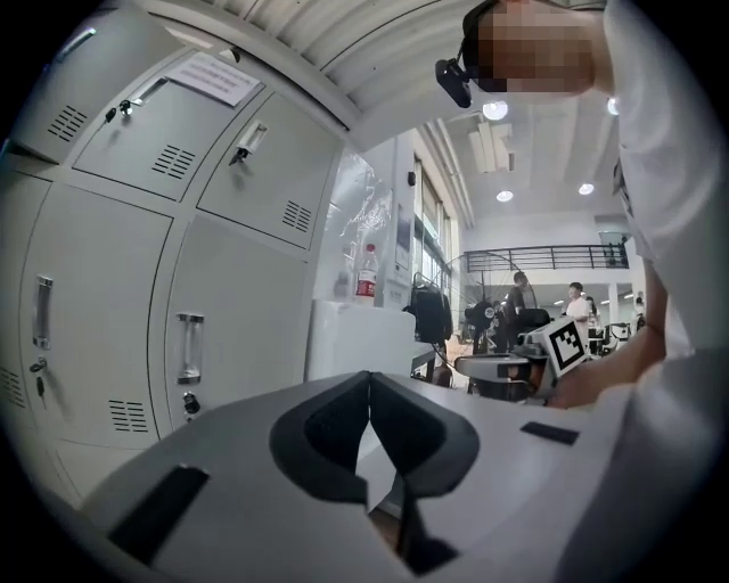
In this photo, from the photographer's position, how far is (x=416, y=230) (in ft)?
9.128

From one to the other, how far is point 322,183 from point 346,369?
0.519 m

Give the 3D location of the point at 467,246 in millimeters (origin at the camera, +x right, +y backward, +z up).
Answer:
(3268, -5058, 1453)

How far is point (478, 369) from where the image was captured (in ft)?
0.659

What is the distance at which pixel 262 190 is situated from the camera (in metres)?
0.311

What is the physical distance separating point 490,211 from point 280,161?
21.347 feet

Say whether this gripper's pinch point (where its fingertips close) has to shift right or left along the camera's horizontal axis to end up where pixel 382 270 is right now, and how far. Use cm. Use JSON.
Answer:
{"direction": "right", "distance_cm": 6.4}

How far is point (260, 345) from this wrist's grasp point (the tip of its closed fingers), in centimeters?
30.8

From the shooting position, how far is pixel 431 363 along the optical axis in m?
1.380

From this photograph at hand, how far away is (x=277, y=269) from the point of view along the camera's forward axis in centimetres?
34.7

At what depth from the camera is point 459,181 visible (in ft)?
12.869

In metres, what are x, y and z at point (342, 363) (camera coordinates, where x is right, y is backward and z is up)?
(-0.063, -0.412, -0.184)

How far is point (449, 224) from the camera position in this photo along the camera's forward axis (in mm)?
5052

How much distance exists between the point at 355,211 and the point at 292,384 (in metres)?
0.644

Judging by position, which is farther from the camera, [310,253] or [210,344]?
[310,253]

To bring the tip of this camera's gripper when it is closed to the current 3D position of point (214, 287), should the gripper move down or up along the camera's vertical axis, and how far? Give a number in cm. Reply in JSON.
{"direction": "up", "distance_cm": 6.0}

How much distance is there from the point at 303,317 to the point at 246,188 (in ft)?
1.031

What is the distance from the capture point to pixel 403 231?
1.783 meters

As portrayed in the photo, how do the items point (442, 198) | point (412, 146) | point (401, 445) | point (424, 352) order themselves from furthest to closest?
point (442, 198) → point (412, 146) → point (424, 352) → point (401, 445)

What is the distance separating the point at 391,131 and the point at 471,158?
159.06 inches

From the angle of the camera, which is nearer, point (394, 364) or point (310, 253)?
point (310, 253)

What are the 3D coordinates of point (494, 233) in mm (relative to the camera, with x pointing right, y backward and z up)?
(4118, -4663, 1844)

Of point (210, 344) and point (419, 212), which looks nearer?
point (210, 344)

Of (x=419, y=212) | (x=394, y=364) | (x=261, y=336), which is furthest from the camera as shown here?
(x=419, y=212)

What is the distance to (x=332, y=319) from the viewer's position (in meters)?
0.412

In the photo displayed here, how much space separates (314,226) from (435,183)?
4822mm

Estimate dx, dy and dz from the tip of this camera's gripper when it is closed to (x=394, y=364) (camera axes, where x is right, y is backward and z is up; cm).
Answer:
(9.7, -51.3, -23.0)
